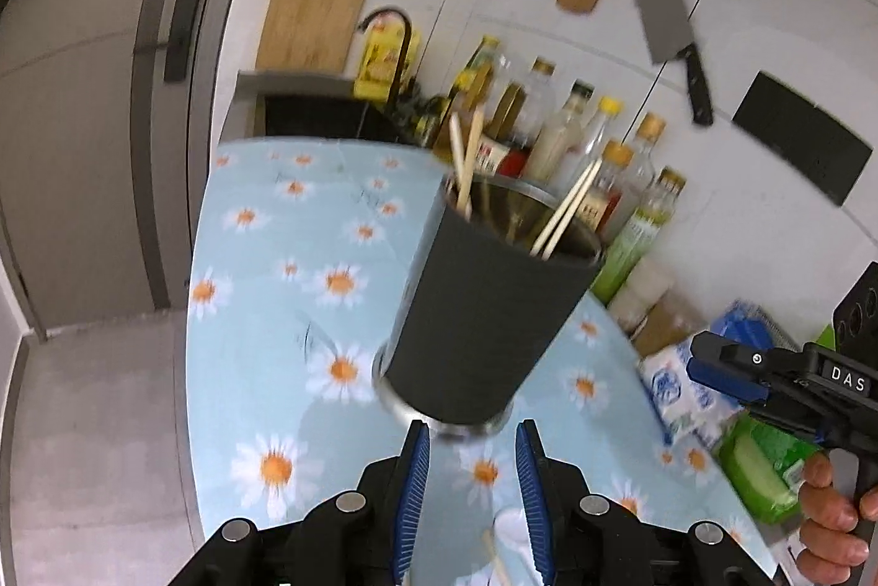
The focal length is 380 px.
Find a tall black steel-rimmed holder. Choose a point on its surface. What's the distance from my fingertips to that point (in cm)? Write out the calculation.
Where the fingertips would meet: pixel (474, 436), depth ≈ 13.1 cm
Tall black steel-rimmed holder: pixel (481, 310), depth ≈ 20.4 cm
Forward = object depth - fingertip depth = 20.4 - 13.1 = 7.3 cm
Right of the fingertips ≈ 0.4 cm
Down from the fingertips ≈ -4.9 cm
Straight-line distance = sqrt(forward^2 + right^2 + down^2) = sqrt(7.3^2 + 0.4^2 + (-4.9)^2) = 8.8 cm
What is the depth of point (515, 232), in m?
0.27
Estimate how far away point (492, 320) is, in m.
0.21
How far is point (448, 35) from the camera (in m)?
0.81
